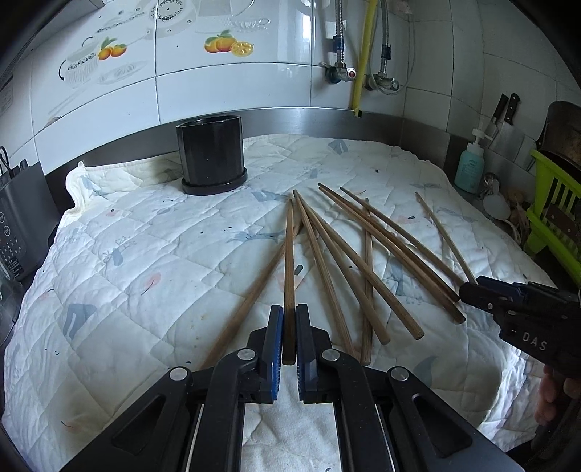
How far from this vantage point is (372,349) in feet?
0.507

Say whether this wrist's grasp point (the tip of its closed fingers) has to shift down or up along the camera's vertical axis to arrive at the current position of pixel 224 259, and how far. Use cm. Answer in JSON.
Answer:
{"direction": "up", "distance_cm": 2.6}

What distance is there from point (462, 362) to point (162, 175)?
1.920ft

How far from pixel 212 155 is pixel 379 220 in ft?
0.924

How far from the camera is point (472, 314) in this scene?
168mm

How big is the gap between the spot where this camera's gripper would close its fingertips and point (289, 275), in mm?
47

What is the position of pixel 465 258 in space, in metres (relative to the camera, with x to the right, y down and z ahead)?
(0.237, 0.010, 0.235)

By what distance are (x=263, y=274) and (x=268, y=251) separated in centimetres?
3.6

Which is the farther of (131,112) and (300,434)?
(131,112)

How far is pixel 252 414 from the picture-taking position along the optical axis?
0.386 ft

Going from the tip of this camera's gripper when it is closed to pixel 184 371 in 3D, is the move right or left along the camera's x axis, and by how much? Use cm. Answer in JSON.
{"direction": "left", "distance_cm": 3.6}

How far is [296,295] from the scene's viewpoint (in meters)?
0.200

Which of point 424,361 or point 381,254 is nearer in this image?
point 424,361

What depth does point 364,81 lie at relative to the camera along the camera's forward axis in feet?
1.613

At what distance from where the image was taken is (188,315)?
0.176 meters

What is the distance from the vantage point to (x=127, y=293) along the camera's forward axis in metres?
0.188

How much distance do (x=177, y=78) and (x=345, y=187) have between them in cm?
44.4

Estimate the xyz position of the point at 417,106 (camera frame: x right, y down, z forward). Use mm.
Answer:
(423, -484, 540)

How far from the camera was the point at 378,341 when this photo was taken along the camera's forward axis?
0.160 m

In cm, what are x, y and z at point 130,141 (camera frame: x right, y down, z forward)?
(-35.4, -24.1, 35.2)

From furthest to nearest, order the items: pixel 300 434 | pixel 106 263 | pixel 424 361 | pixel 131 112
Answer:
pixel 131 112 > pixel 106 263 > pixel 424 361 > pixel 300 434

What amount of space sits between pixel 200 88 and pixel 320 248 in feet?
1.487

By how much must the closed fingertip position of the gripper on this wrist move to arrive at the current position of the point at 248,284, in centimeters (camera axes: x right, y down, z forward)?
(-4.0, -0.3, 7.7)

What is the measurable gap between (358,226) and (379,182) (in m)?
0.189

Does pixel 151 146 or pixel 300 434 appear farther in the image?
pixel 151 146

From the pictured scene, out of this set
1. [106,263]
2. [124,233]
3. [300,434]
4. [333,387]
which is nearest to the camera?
[333,387]

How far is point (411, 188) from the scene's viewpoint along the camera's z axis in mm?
399
